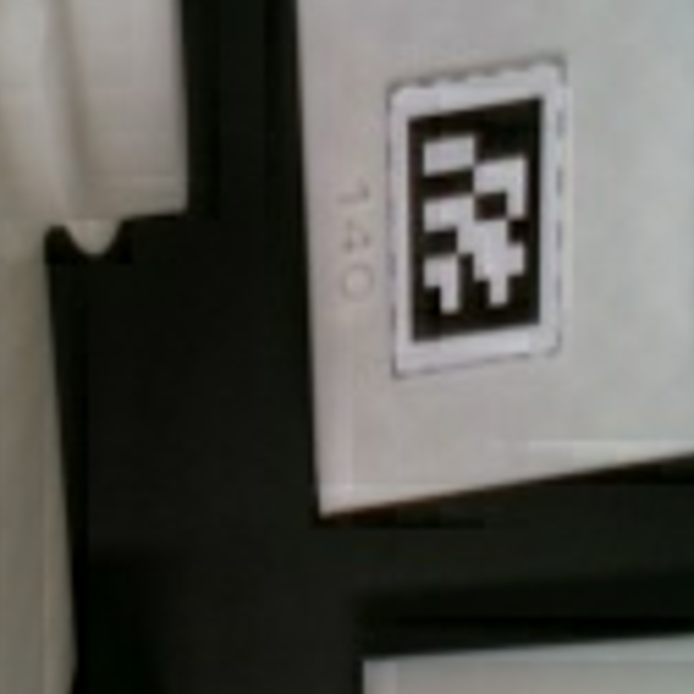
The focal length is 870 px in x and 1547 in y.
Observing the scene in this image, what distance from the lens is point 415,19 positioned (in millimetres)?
129

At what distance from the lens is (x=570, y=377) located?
14.0cm

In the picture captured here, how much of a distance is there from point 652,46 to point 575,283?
0.072 feet

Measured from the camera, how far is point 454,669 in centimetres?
15.7

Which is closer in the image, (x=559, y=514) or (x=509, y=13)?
(x=509, y=13)

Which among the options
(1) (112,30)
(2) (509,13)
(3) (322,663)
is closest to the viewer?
(1) (112,30)

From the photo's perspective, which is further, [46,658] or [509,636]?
[509,636]

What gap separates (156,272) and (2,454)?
0.036 meters

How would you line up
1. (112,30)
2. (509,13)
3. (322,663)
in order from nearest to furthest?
(112,30)
(509,13)
(322,663)

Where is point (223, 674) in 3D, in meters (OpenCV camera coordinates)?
(-0.022, 0.033, 0.154)

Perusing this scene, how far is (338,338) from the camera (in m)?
0.134

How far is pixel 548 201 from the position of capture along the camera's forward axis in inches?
5.32

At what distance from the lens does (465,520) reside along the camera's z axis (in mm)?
155

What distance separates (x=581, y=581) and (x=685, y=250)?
0.039 metres

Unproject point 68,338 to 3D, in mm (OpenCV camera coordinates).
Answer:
(-46, -1, 140)

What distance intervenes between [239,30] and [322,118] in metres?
0.017

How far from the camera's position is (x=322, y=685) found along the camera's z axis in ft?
0.514

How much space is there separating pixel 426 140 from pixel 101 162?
0.051m

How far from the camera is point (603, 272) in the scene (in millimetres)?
138

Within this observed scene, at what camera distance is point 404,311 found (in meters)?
0.135

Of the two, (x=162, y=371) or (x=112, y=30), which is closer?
(x=112, y=30)

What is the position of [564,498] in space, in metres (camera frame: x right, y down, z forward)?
(0.038, 0.015, 0.156)

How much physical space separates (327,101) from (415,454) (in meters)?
0.035
